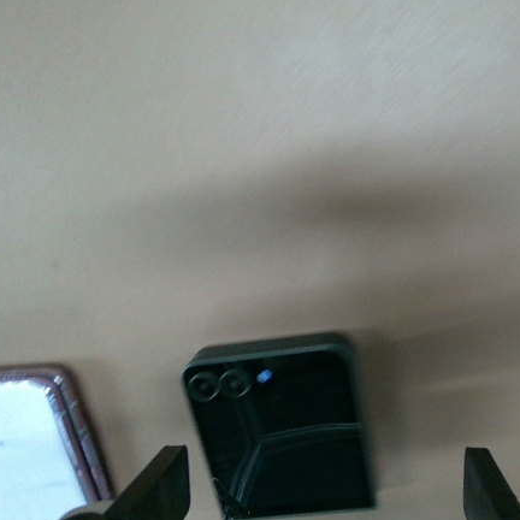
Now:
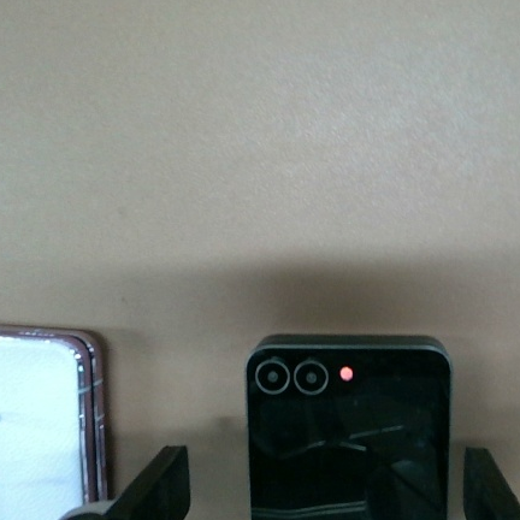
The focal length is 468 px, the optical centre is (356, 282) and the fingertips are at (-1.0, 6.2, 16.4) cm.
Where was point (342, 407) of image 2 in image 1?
[265, 402]
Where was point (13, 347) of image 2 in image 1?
out of view
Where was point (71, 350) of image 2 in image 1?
[43, 386]
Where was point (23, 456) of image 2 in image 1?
[29, 469]
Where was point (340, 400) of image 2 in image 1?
[262, 397]
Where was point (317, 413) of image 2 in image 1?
[246, 409]
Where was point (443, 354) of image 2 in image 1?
[339, 351]
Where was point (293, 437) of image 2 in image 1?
[232, 430]
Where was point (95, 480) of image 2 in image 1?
[92, 480]
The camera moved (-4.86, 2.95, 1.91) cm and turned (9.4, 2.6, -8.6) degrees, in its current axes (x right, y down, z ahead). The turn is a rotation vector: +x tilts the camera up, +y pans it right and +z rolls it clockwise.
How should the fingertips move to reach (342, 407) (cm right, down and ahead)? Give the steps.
In image 1: (265, 402)
Lens distortion: small
Corrected for the turn = (265, 402) rotated by (-9.4, -2.6, 8.6) degrees = (213, 472)
Shift in x = 213 - 342 = -129 px
Pixels from centre = 213 - 356 = -143 px
Depth = (focal length * move right - pixels from centre * move ahead) / shift = (468 * (-4.86) - (-143) * 1.91) / (-129) = (-2274.48 - (-273.13)) / (-129) = -2001.35 / (-129) = 15.5 cm
Right of the camera = (x - centre x) * depth / focal length = (342 - 356) * 15.5 / 468 = -0.5 cm
Down from the camera = (y - centre y) * depth / focal length = (407 - 282) * 15.5 / 468 = 4.1 cm
From the fingertips = (right, down, depth) - fingertips = (-0.5, 4.1, 15.5) - (-1.0, 6.2, 16.4) = (0.5, -2.1, -0.9) cm
Between the fingers? no
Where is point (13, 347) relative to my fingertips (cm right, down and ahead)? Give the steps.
In image 1: out of view, so can't triangulate
Estimated depth ≈ 15.9 cm
Right of the camera = (x - centre x) * depth / focal length = (13 - 356) * 15.9 / 468 = -11.7 cm
Down from the camera = (y - centre y) * depth / focal length = (347 - 282) * 15.9 / 468 = 2.2 cm
From the fingertips = (right, down, depth) - fingertips = (-11.7, 2.2, 15.9) - (-1.0, 6.2, 16.4) = (-10.7, -4.0, -0.5) cm
Between the fingers? no
